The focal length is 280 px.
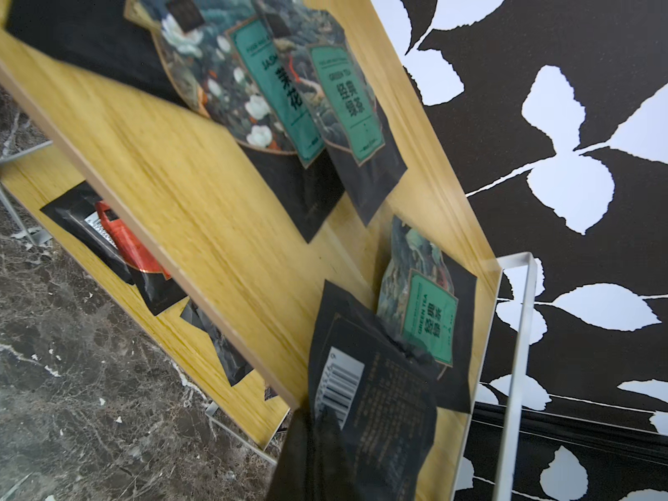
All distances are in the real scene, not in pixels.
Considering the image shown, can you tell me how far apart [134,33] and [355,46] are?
122 mm

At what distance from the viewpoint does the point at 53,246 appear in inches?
11.46

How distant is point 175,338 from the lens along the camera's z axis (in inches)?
8.70

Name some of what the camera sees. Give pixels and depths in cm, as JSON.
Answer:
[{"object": "black barcoded tea bag", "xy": [372, 390], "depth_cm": 10.5}]

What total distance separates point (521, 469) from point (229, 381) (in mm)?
633

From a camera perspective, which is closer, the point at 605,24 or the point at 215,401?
the point at 215,401

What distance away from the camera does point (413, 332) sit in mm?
139

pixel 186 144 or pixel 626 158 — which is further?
pixel 626 158

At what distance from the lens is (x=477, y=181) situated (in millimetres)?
440

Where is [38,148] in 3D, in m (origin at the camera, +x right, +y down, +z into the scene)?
(-0.212, -0.068, 0.184)

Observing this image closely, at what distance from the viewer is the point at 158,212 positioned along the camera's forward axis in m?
0.08

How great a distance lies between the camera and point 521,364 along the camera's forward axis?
0.17 metres

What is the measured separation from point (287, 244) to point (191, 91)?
5.6 cm

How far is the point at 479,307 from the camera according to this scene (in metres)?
0.21

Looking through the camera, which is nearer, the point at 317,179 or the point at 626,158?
the point at 317,179

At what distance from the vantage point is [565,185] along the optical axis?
38.8 centimetres

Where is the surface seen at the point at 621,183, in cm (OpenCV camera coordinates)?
(33.2, -7.2, 36.0)

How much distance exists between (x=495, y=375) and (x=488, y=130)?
481 mm
